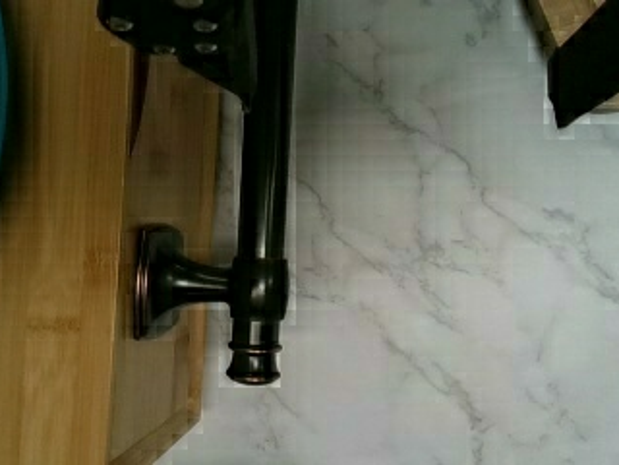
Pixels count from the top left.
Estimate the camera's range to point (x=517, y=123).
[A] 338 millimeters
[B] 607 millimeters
[A] 338 millimeters
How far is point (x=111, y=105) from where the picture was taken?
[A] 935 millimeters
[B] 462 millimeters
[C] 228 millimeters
[C] 228 millimeters
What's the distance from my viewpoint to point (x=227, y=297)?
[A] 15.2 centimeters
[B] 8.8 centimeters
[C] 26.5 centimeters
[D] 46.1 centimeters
[C] 26.5 centimeters
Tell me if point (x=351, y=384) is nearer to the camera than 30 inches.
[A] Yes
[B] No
[A] Yes
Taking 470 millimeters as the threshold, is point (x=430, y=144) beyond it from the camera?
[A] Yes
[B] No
[B] No
